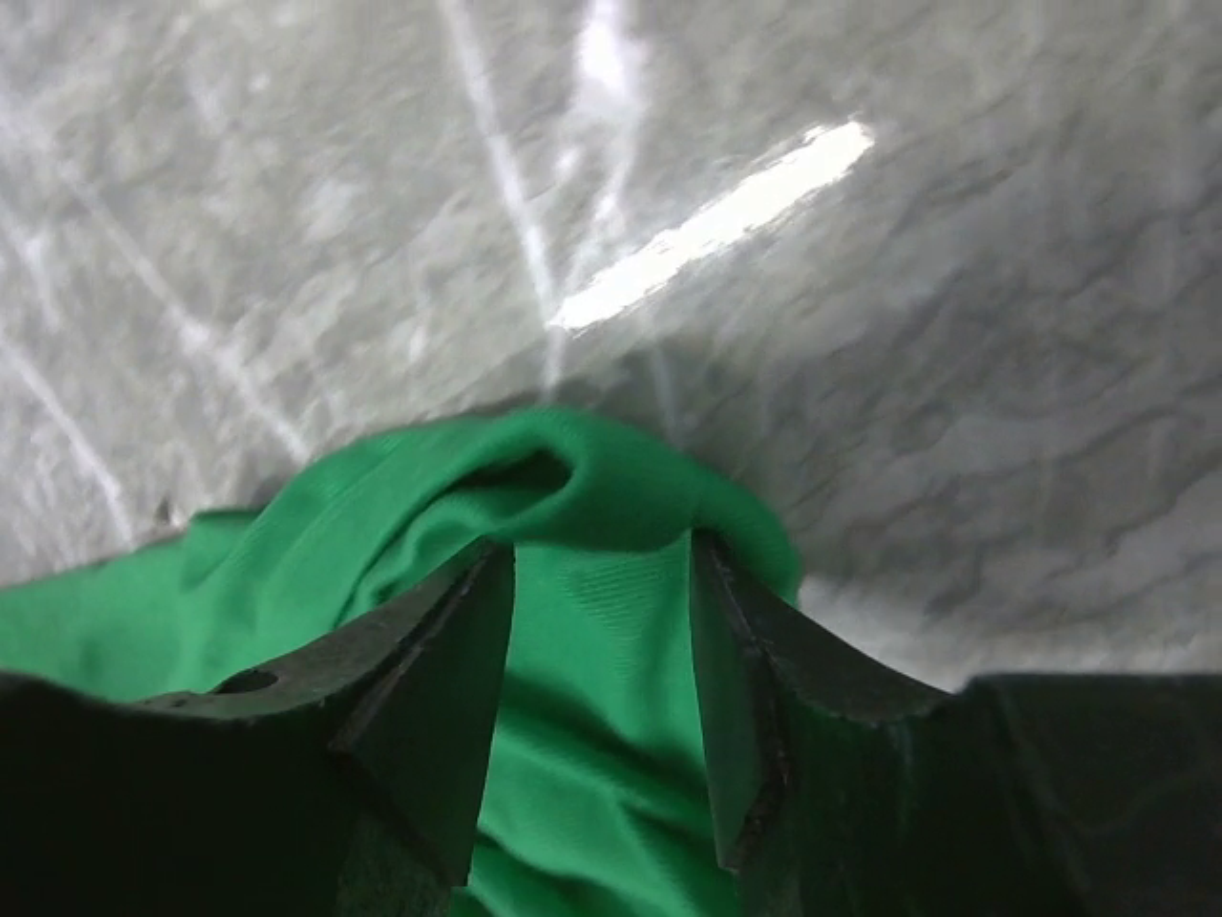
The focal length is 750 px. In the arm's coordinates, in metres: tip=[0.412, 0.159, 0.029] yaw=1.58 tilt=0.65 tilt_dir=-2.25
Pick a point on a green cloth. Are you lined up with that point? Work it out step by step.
Green cloth: pixel (596, 830)
Spot straight below the gripper: (606, 541)
Offset right in the picture ~ -0.002 m
Offset up in the picture ~ -0.085 m
Picture right, in the arm's axes = (cos(yaw), sin(yaw)) = (cos(1.58), sin(1.58)) = (-0.009, 1.000)
Picture up, in the arm's axes = (-sin(yaw), cos(yaw)) = (-1.000, -0.009)
Move = offset right * picture right + offset up * picture up = -0.002 * (-0.009, 1.000) + (-0.085) * (-1.000, -0.009) = (0.085, -0.001) m
New position = tip + move = (0.412, 0.159) + (0.085, -0.001) = (0.497, 0.158) m
Distance to move = sqrt(0.085**2 + (-0.001)**2) = 0.085 m
Lined up (within 0.02 m)? 0.085 >= 0.02, so no
